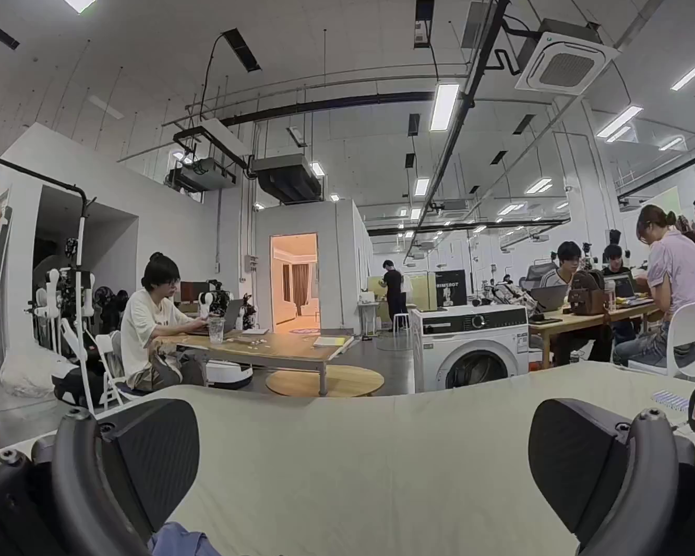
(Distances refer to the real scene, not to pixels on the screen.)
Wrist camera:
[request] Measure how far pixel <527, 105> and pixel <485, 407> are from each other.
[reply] 7.59 m.
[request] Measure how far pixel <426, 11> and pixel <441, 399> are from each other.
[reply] 5.26 m.
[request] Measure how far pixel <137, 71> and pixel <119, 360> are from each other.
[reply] 5.70 m.
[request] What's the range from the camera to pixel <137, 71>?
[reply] 3.90 m.
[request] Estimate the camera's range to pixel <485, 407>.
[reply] 0.87 m.
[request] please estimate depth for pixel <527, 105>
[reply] 5.51 m.
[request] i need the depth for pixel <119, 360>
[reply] 1.63 m.
